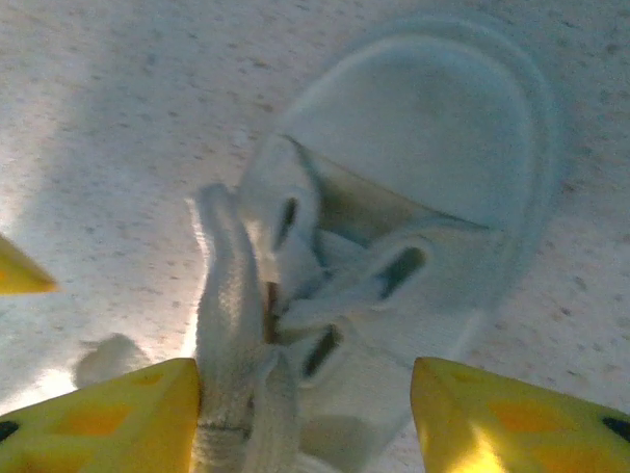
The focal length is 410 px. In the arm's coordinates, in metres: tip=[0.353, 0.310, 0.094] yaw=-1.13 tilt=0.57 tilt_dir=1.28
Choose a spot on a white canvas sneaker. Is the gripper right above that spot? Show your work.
White canvas sneaker: at (382, 224)
Going straight down, the gripper lands at: (340, 344)
Error right in the image: about 0.010 m
Error up in the image: about 0.034 m
Image right, in the arm's axes = (cos(yaw), sin(yaw)) = (cos(-1.13), sin(-1.13)) = (0.427, -0.904)
Image up, in the arm's axes = (-sin(yaw), cos(yaw)) = (0.904, 0.427)
Move = error right * image right + error up * image up = 0.010 * (0.427, -0.904) + 0.034 * (0.904, 0.427) = (0.035, 0.005) m
New position = tip + move = (0.353, 0.310) + (0.035, 0.005) = (0.388, 0.315) m
Distance to move = sqrt(0.035^2 + 0.005^2) = 0.035 m
Lined up (within 0.02 m)? 0.035 >= 0.02, so no
